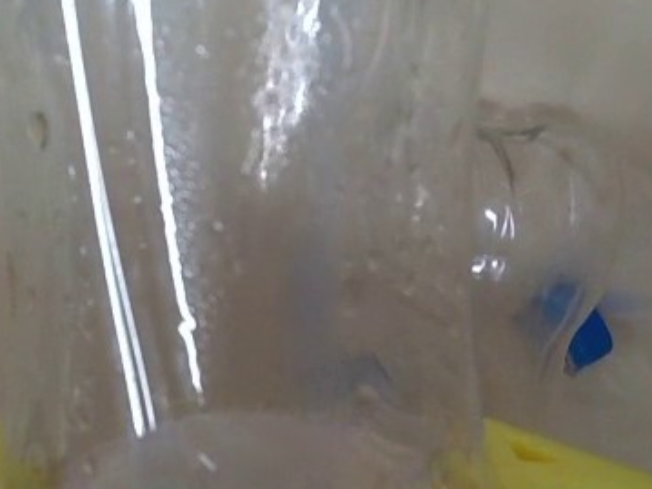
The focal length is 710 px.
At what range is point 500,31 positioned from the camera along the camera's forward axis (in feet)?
1.189

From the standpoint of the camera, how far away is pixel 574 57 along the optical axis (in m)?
0.353

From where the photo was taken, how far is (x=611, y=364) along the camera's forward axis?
1.038 feet

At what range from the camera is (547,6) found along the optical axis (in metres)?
0.361

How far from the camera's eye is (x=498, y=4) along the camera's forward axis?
1.199 feet

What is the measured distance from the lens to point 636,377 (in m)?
0.313

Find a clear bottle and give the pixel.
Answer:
(255, 117)
